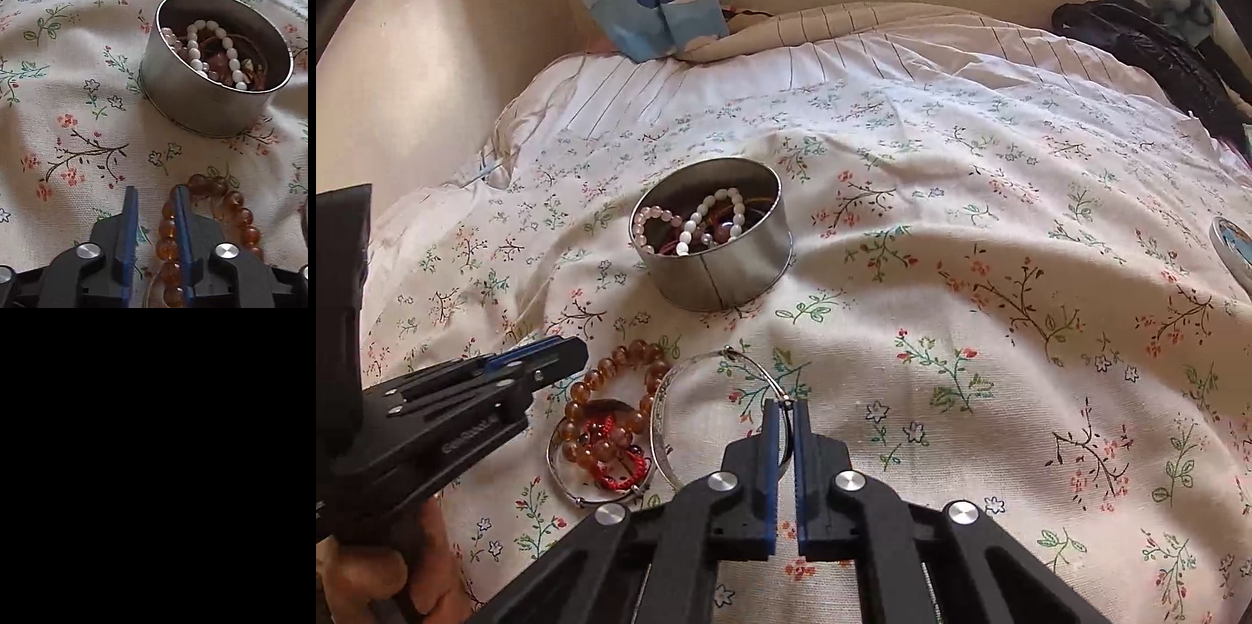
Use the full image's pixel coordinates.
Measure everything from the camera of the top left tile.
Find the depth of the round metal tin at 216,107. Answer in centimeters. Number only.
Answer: 16.3
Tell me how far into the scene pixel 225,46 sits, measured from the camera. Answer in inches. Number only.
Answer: 8.0
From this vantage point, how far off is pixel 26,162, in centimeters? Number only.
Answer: 14.4
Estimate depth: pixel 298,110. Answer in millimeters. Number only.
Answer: 206
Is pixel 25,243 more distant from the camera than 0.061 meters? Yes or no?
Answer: yes
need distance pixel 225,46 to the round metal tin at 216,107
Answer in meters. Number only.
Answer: 0.068
